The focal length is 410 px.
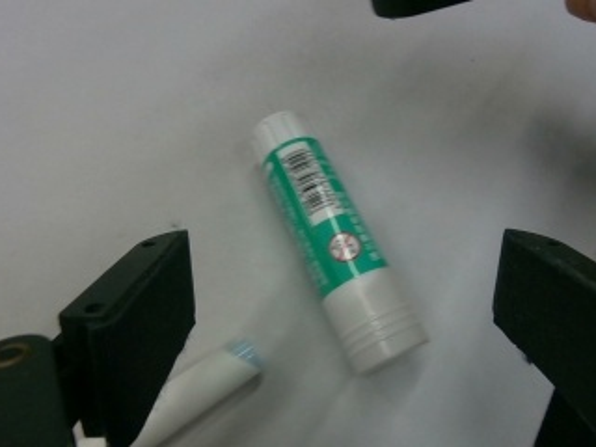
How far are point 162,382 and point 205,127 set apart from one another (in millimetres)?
123

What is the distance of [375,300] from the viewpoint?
0.12 meters

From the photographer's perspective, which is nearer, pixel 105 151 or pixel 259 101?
pixel 105 151

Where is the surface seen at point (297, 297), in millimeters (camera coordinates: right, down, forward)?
(0, 26, 145)

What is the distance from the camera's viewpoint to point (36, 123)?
6.77 inches

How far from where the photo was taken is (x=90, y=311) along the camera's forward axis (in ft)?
0.22

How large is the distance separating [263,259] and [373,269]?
0.04 metres

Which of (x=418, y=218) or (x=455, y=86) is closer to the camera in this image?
(x=418, y=218)

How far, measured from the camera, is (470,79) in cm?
21.6

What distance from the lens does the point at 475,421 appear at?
0.13 meters

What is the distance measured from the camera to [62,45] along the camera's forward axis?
197 mm

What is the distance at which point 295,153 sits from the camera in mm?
145

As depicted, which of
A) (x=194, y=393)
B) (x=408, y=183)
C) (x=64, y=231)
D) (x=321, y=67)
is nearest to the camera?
(x=194, y=393)

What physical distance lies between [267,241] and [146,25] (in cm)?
13.9

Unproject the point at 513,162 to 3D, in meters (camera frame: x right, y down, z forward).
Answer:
(0.103, -0.029, 0.189)

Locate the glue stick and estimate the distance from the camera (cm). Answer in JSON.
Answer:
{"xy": [338, 239], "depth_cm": 13.0}

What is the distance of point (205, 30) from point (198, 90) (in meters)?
0.04

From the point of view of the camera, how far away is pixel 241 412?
0.410 ft
